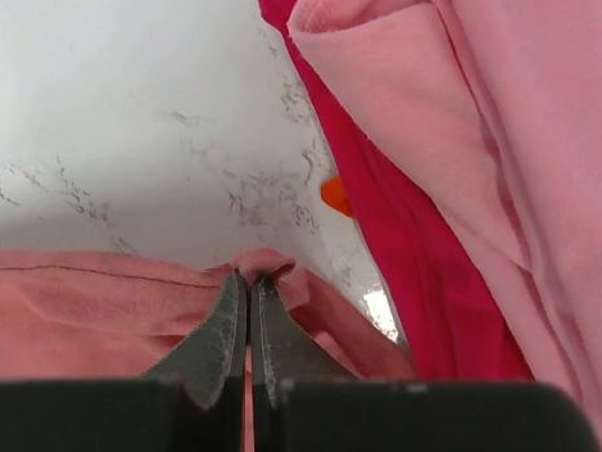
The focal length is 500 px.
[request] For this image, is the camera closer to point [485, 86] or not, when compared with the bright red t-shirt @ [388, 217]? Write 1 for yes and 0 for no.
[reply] 1
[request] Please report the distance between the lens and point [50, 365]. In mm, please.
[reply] 211 mm
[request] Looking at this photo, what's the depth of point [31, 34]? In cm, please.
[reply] 21.7 cm
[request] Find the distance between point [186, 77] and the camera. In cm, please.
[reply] 21.6 cm
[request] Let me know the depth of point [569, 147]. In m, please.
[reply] 0.131 m
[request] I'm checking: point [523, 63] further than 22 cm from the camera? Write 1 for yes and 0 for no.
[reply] 0
